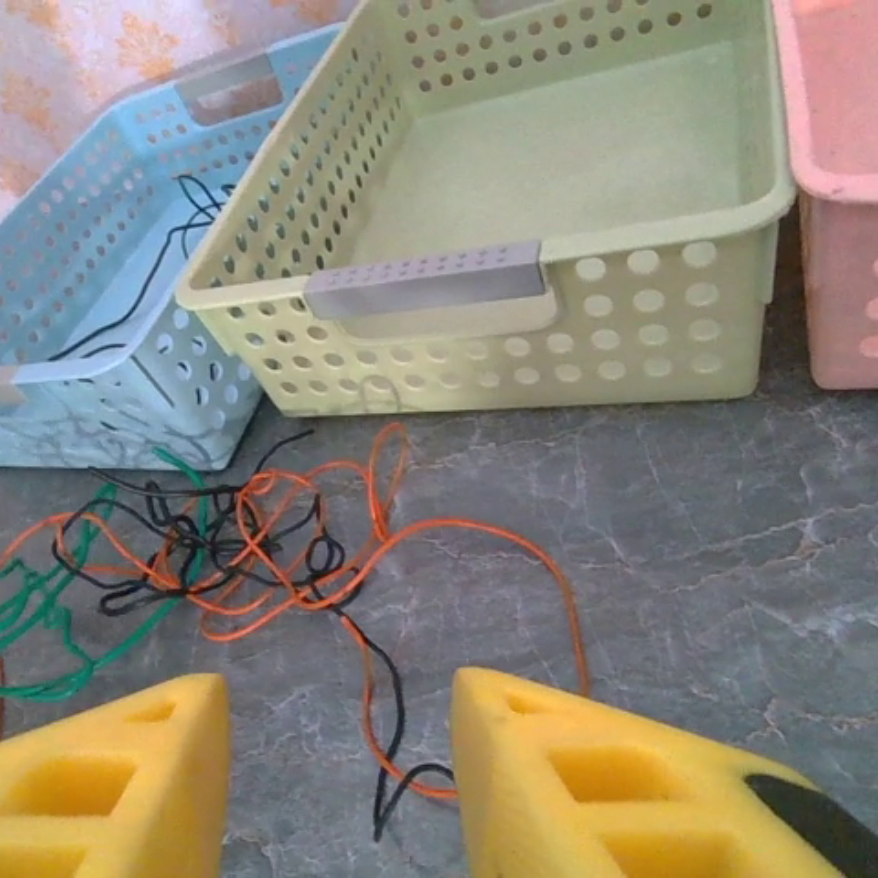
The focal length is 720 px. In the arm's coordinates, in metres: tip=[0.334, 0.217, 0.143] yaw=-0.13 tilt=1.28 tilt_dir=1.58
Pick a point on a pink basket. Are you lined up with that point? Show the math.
Pink basket: at (845, 50)
Going straight down, the gripper lands: below the picture
Gap right in the picture ≈ 0.214 m
Gap up in the picture ≈ 0.324 m
Picture right, in the arm's axes = (cos(yaw), sin(yaw)) = (cos(-0.13), sin(-0.13)) = (0.992, -0.130)
Picture up, in the arm's axes = (-sin(yaw), cos(yaw)) = (0.130, 0.992)
Move = gap right · picture right + gap up · picture up = 0.214 · (0.992, -0.130) + 0.324 · (0.130, 0.992) = (0.254, 0.294) m
New position = tip + move = (0.334, 0.217) + (0.254, 0.294) = (0.588, 0.511) m
Distance to move = √(0.254² + 0.294²) = 0.389 m
Lined up (within 0.02 m)? 0.389 ≥ 0.02, so no
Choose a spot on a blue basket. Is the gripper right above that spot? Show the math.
Blue basket: at (8, 319)
Going straight down, the gripper lands: below the picture
Gap right in the picture ≈ -0.257 m
Gap up in the picture ≈ 0.325 m
Picture right, in the arm's axes = (cos(yaw), sin(yaw)) = (cos(-0.13), sin(-0.13)) = (0.992, -0.130)
Picture up, in the arm's axes = (-sin(yaw), cos(yaw)) = (0.130, 0.992)
Move = gap right · picture right + gap up · picture up = -0.257 · (0.992, -0.130) + 0.325 · (0.130, 0.992) = (-0.213, 0.356) m
New position = tip + move = (0.334, 0.217) + (-0.213, 0.356) = (0.121, 0.573) m
Distance to move = √((-0.213)² + 0.356²) = 0.415 m
Lined up (within 0.02 m)? 0.415 ≥ 0.02, so no
